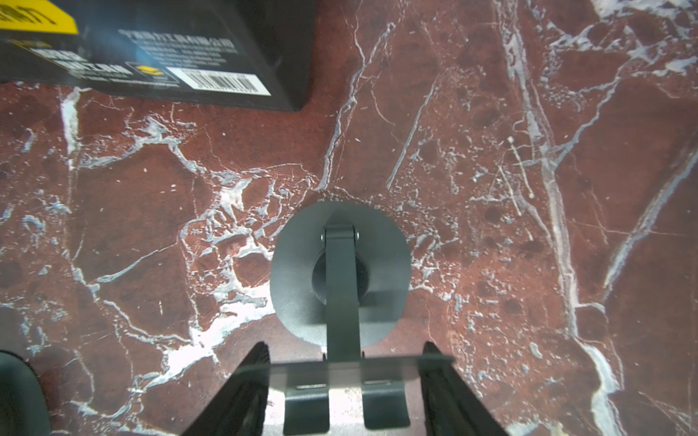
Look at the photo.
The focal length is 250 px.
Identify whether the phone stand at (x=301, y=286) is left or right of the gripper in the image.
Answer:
left
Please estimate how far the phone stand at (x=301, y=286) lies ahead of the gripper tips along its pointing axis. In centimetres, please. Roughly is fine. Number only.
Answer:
5
